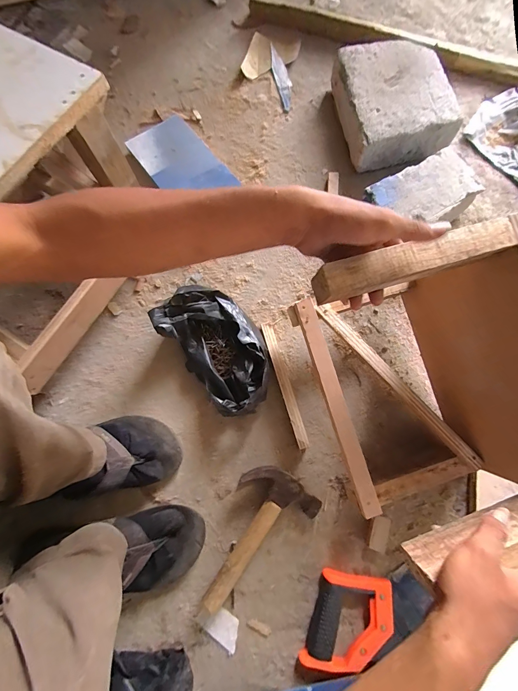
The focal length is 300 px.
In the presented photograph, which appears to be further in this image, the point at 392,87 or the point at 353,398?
the point at 392,87

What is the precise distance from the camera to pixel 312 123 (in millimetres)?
665

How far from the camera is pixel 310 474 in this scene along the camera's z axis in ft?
1.66

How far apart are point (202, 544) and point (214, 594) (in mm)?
65

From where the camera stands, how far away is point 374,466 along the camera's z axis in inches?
19.95

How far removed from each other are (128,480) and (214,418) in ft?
0.52

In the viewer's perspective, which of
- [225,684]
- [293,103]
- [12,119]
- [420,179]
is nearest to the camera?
[12,119]

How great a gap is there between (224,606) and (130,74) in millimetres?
1068

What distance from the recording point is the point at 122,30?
720 mm

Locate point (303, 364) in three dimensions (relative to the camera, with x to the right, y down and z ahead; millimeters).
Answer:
(81, 34, 547)

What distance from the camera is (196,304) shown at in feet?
1.65

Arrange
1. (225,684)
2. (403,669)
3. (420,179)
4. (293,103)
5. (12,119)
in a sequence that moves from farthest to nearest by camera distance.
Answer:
1. (293,103)
2. (420,179)
3. (225,684)
4. (12,119)
5. (403,669)

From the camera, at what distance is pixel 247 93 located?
680 mm

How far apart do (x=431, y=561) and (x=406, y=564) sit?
23.1 centimetres

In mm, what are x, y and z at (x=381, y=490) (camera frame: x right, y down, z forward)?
(180, 213, 447)

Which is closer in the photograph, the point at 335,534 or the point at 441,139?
the point at 335,534

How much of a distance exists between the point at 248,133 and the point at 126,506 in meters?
0.76

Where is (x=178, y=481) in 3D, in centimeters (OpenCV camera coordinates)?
(-13.3, 22.4, 50.3)

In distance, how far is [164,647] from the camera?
0.45m

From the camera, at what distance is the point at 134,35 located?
0.71 metres

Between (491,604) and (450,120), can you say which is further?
(450,120)

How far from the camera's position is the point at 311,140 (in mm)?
663

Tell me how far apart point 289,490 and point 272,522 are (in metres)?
0.05
